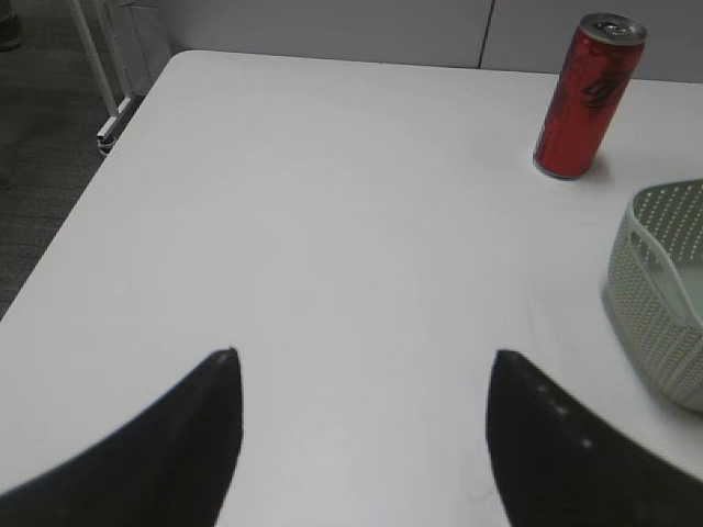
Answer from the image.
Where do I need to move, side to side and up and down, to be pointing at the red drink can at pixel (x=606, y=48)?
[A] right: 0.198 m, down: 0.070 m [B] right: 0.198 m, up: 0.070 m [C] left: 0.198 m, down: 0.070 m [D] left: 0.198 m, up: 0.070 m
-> B
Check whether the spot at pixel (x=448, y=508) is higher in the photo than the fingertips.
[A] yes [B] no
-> B
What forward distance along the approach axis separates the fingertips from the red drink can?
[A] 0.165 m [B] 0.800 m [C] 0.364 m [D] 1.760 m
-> C
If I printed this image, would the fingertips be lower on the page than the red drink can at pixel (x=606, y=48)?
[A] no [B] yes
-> B
